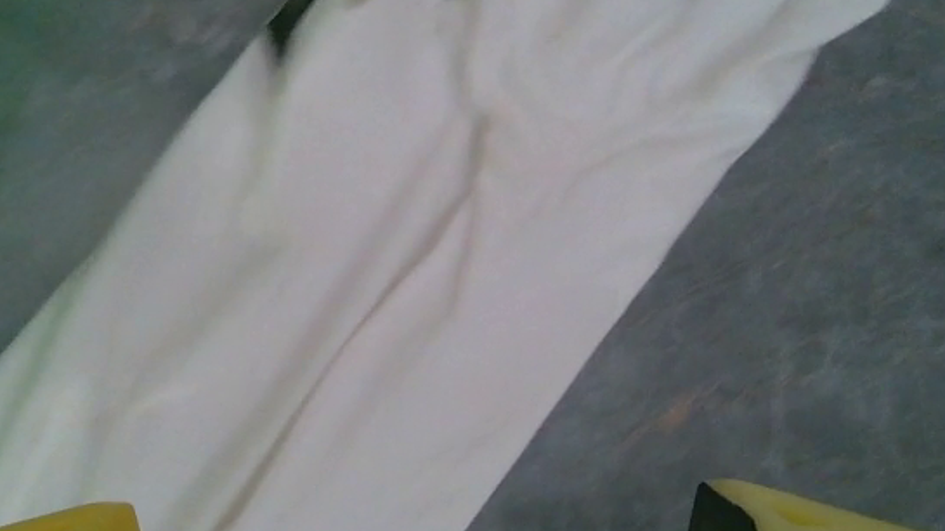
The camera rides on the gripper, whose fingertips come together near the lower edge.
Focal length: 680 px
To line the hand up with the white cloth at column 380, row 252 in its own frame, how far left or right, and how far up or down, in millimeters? left: 15 millimeters / down: 53 millimeters
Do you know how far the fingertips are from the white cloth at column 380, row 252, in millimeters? approx. 207 millimeters
